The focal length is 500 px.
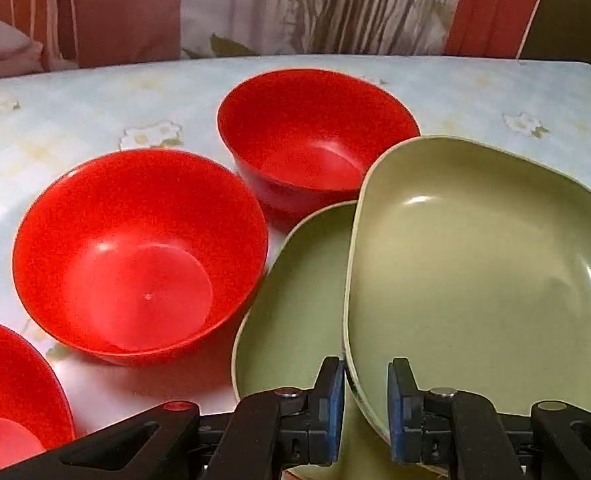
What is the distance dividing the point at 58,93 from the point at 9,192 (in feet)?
0.39

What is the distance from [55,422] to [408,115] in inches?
9.04

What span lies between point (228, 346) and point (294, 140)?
0.14m

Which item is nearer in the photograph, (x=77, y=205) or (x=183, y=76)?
(x=77, y=205)

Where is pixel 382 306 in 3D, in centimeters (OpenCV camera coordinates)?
(3.1, 2.4, 17.8)

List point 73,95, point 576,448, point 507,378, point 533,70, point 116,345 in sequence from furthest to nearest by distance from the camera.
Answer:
point 533,70 → point 73,95 → point 116,345 → point 507,378 → point 576,448

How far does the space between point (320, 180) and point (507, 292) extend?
133 millimetres

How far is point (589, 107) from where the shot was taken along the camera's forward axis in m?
0.42

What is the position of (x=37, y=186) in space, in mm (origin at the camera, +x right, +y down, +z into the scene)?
(-157, -32, 275)

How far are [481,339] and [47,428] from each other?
0.17 m

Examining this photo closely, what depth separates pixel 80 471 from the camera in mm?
68

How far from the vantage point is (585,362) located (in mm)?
175

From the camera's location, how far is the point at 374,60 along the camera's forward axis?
0.42 meters

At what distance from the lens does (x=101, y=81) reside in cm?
36.4

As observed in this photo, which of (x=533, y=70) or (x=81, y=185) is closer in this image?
(x=81, y=185)

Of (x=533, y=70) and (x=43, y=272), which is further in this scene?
(x=533, y=70)

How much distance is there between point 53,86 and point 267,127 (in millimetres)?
200

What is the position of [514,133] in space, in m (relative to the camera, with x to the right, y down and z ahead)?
(0.171, -0.085, 0.365)

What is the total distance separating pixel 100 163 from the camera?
8.79 inches

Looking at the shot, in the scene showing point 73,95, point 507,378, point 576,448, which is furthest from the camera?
point 73,95

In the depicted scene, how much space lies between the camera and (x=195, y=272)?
0.781ft

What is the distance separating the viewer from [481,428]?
0.08 metres

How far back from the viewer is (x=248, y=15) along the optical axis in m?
0.43
